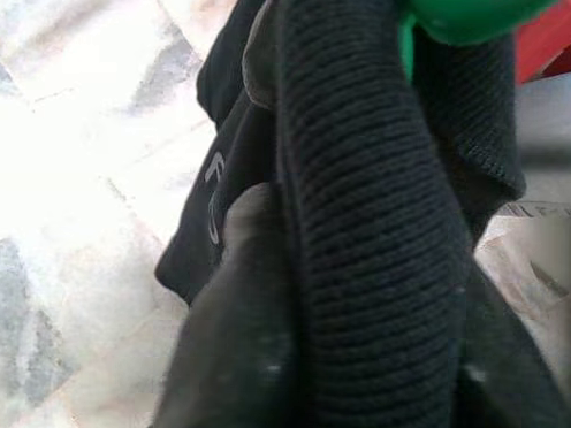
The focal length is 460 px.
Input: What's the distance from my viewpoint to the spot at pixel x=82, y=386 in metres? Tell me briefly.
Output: 0.709 m or so.
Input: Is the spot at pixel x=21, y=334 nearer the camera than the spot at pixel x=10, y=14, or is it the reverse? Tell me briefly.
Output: I'd say the spot at pixel x=21, y=334.
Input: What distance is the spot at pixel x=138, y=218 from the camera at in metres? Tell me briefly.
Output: About 0.792 m.
